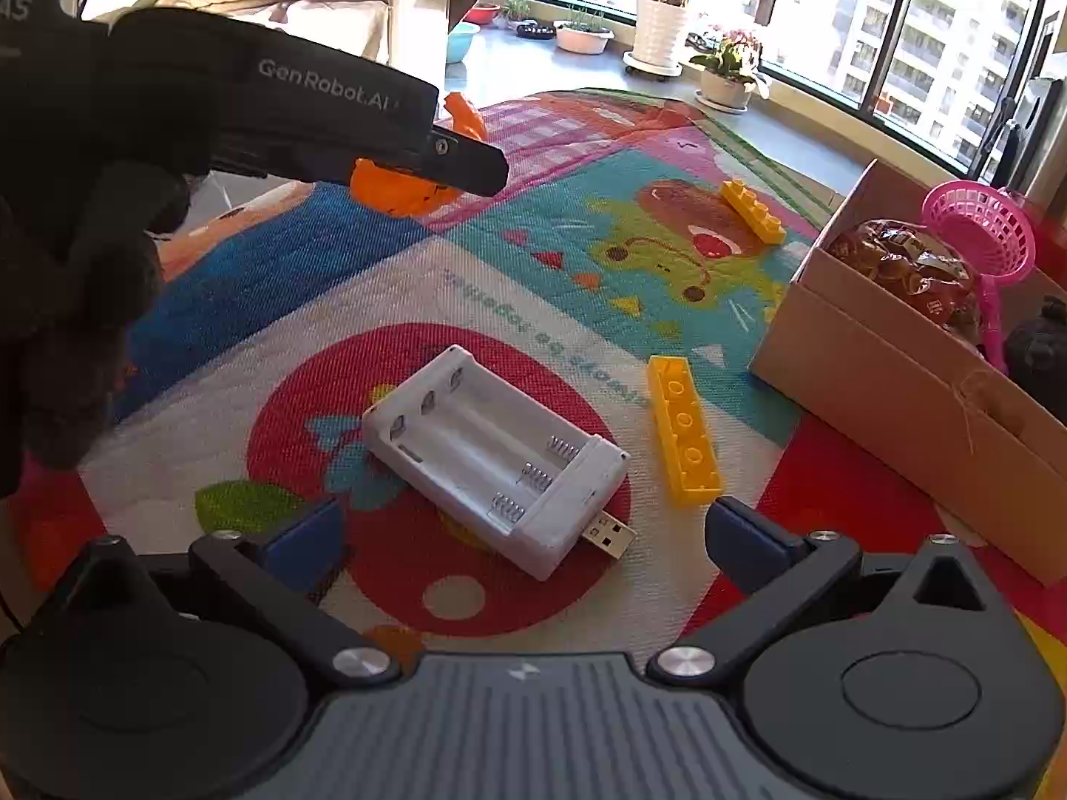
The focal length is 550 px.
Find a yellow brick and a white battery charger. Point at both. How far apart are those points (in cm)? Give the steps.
Yellow brick: at (684, 428), depth: about 19.8 cm
White battery charger: at (494, 458), depth: about 18.2 cm
Gap in the image plane: about 6.9 cm
Depth gap = 19.8 - 18.2 = 1.6 cm
Distance = sqrt(gap in the image plane^2 + depth gap^2) = sqrt(6.9^2 + 1.6^2) = 7.1 cm
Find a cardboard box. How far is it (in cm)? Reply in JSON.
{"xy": [916, 404], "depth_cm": 18.6}
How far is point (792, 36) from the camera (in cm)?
228.0
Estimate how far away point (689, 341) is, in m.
0.252
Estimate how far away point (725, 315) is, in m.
0.270
